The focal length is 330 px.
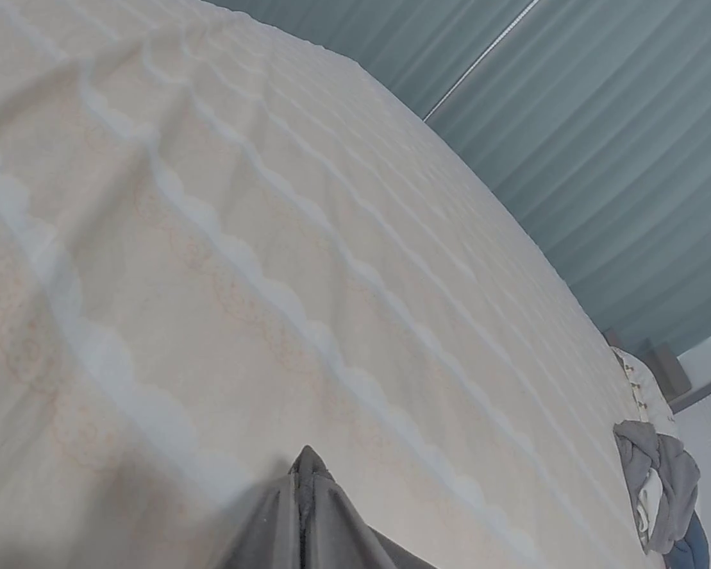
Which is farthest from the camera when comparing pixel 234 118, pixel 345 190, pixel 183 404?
pixel 345 190

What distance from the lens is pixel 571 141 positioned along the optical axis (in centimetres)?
122.6

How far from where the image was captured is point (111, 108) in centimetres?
14.7

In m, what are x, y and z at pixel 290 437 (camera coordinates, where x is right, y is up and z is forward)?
(-0.023, -0.055, 0.111)

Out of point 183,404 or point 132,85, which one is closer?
point 183,404

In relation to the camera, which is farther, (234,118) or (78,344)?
(234,118)

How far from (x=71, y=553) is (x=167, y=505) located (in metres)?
0.030

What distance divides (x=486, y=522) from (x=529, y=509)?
6.3cm

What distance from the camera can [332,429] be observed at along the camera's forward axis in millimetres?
125

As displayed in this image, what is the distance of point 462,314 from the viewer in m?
0.280

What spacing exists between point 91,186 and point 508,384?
312mm

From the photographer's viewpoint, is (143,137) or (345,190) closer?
(143,137)

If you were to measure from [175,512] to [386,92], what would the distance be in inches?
44.58

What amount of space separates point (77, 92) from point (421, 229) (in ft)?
0.998

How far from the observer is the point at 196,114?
198 millimetres

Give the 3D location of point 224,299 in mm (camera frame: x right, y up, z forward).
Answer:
(-53, -6, 128)

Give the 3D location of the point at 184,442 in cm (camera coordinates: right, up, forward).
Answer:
(-5.1, -4.8, 8.5)

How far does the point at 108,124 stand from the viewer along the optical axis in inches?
5.46

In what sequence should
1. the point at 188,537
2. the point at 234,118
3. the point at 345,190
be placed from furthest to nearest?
the point at 345,190
the point at 234,118
the point at 188,537

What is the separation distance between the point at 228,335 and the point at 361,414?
0.068m

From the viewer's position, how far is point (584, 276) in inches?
55.83

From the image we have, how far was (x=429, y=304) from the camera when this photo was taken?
24.9cm

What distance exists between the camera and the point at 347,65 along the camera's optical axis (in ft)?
2.859
